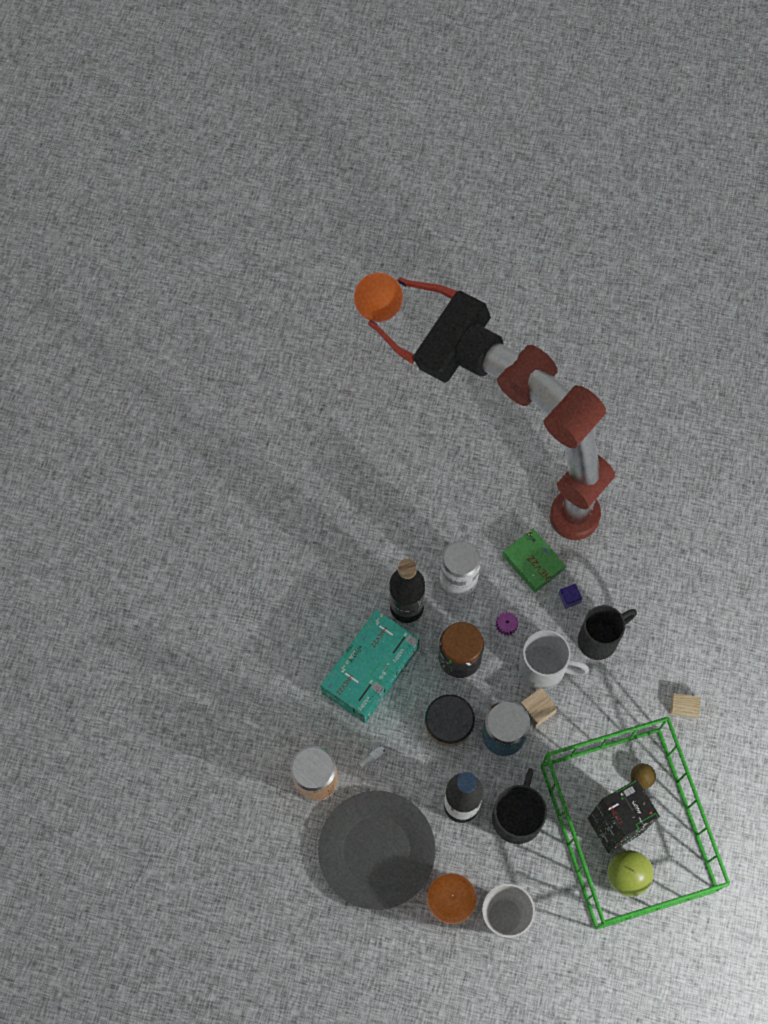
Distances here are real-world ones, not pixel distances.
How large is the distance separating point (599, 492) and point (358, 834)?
70.0 centimetres

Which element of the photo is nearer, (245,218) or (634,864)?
(634,864)

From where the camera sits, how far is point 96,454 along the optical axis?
2.831 metres

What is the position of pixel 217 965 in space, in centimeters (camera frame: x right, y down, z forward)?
(-27.2, 74.0, 252.6)

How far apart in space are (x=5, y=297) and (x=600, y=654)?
4.273ft

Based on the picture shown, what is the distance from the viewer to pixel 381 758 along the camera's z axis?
8.653 ft

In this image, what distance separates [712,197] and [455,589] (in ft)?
3.128

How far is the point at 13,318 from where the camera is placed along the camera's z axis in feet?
9.601

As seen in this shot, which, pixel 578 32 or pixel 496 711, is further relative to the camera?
pixel 578 32

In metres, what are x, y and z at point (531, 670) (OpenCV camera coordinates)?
(0.246, 0.265, 2.587)

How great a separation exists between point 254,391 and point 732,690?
3.329 ft

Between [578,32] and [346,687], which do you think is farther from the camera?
[578,32]

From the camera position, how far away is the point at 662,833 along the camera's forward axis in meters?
2.590

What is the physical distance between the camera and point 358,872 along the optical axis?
2.570 m

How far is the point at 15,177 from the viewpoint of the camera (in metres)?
3.030

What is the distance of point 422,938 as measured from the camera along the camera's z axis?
253.7 centimetres

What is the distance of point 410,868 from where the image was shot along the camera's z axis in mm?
2568
